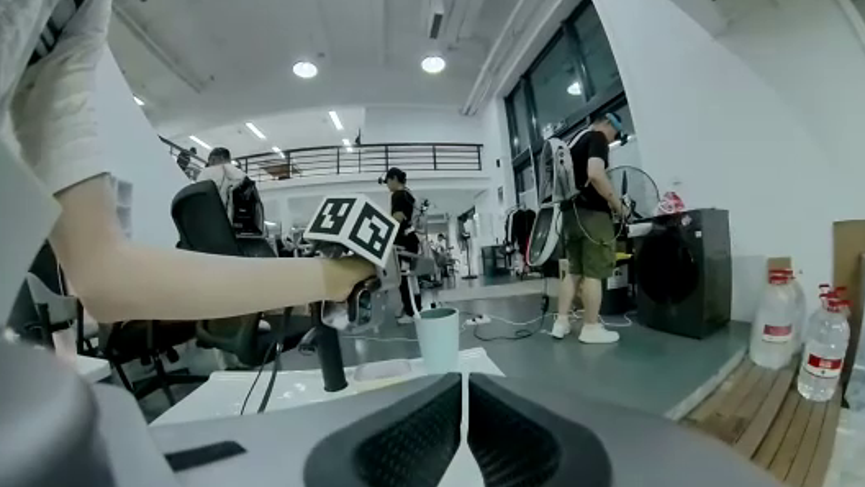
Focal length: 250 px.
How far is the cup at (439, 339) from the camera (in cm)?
46.3
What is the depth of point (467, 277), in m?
6.183
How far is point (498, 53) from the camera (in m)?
4.452
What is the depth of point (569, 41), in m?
3.318
